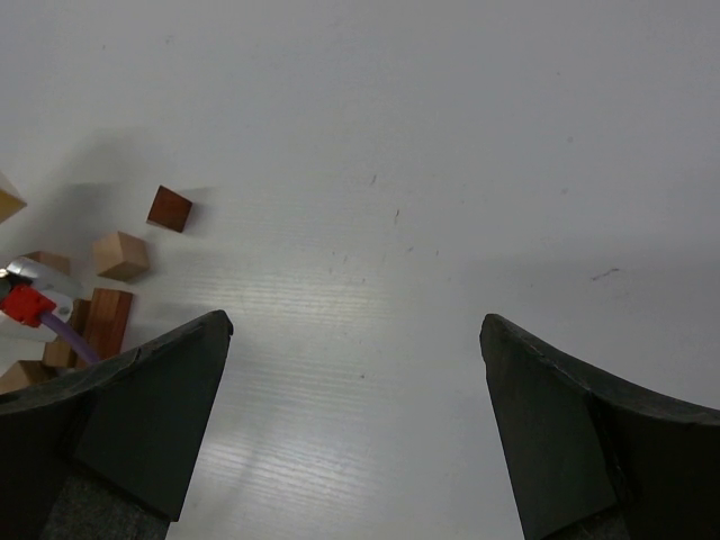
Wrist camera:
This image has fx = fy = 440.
[request] Which side of the reddish-brown block seen at [171, 208] is the inner side, facing the tan block seen at [26, 374], in the image, right or left?
(1) left
(2) right
[reply] 1
[request] With the origin at the tan block seen at [26, 374] and x increasing to the right in the image, is the reddish-brown block seen at [171, 208]'s x coordinate negative or positive?
(1) negative
(2) positive
[reply] 2
[request] If you crop this photo a little at a time from the bottom edge, which of the tan block seen at [26, 374] or the tan cube seen at [120, 253] gets cut off first?
(1) the tan block
(2) the tan cube
[reply] 1
